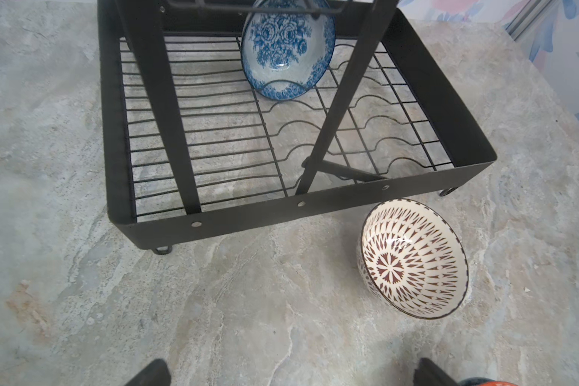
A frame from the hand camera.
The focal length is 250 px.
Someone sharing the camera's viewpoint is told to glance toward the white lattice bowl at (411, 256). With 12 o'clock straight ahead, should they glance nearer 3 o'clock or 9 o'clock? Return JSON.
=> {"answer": "3 o'clock"}
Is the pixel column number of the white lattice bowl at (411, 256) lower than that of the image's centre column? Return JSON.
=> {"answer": "no"}
